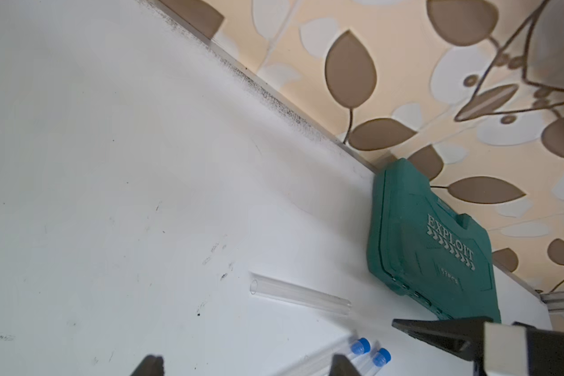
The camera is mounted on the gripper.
1. A tight bounding box around the bare test tube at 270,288 must grow to also include the blue stopper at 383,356. Which side edge has to be pushed outward, the right or left one?
right
2. To centre the green case at 428,247, which direction would be productive to pan, left or right?
right
3. Does a tool sliding straight from the blue stopper to the bare test tube move toward the image's left edge?
yes
4. Which border of the image, right or left, is nearer to the green case at 428,247?
right
